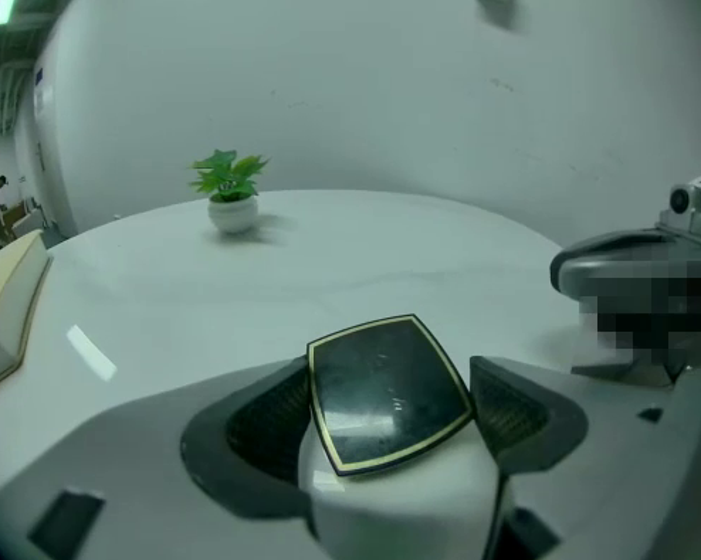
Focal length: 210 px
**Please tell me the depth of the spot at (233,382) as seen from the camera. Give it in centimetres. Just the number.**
7.3

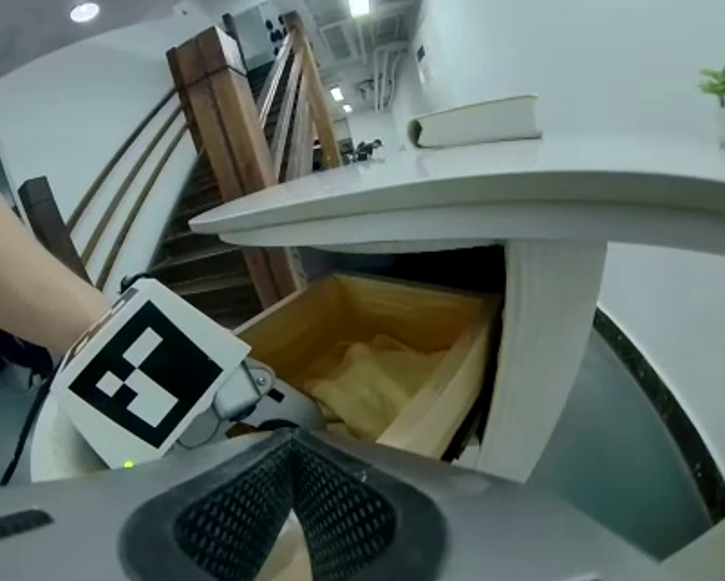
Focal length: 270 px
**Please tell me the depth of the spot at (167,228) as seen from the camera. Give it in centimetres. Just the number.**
194.0

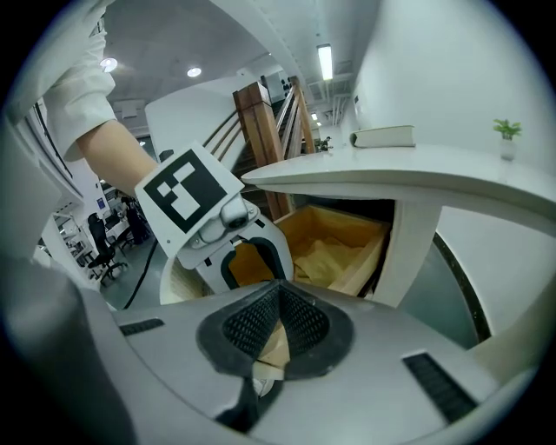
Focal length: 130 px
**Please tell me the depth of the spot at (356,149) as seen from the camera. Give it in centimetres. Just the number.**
29.6

